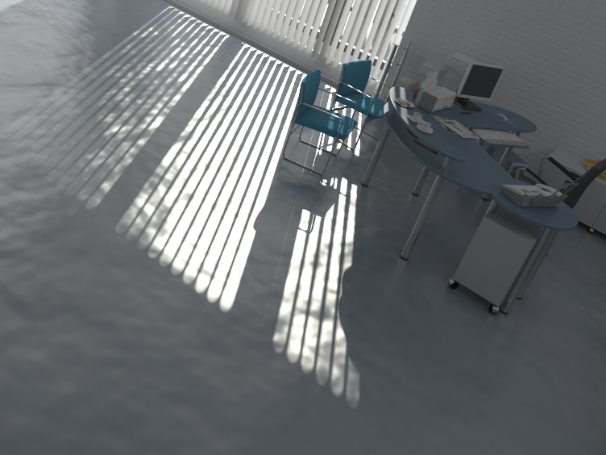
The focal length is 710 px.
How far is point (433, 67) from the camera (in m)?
7.33
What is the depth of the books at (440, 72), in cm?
735.7
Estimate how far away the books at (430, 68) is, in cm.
734.6
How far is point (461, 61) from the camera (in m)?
7.14
